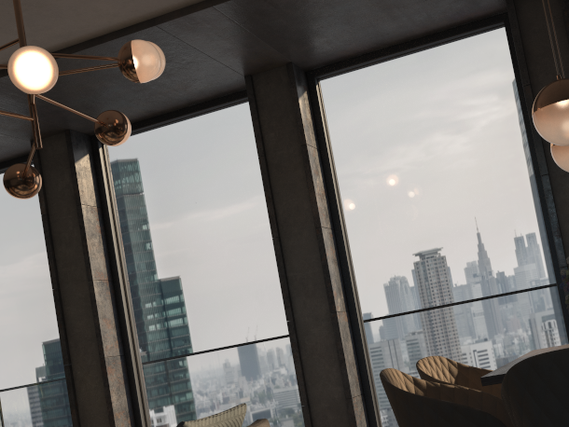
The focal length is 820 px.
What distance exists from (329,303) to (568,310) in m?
1.61

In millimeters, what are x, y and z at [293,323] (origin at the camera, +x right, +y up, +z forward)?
(62, -777, 5764)

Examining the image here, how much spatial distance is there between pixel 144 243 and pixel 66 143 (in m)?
0.98

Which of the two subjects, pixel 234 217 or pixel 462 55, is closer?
pixel 462 55

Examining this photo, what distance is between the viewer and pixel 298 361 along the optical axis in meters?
5.72

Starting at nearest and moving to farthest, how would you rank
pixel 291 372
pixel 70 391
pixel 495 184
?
pixel 495 184, pixel 291 372, pixel 70 391

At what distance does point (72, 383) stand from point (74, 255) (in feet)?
3.25

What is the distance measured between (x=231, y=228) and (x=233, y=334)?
2.64 ft

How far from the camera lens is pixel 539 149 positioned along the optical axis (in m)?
5.20

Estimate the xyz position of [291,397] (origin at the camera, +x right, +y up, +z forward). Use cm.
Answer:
(5, -136, 604)

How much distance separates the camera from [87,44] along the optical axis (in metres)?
5.22

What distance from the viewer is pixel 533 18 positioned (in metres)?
5.33

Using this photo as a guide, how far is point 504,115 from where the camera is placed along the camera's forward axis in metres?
5.61

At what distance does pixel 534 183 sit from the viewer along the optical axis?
548 centimetres

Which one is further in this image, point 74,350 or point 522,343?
point 74,350

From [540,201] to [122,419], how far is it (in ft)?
11.6

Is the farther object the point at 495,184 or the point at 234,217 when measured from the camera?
the point at 234,217

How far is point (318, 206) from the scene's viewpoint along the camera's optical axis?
5.79 meters

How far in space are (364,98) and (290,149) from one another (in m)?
0.66

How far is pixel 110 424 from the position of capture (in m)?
6.28

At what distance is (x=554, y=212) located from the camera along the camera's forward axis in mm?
5119

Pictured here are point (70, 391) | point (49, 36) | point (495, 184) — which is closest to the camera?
point (49, 36)

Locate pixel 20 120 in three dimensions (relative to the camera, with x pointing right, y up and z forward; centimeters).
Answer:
(-193, 67, 631)
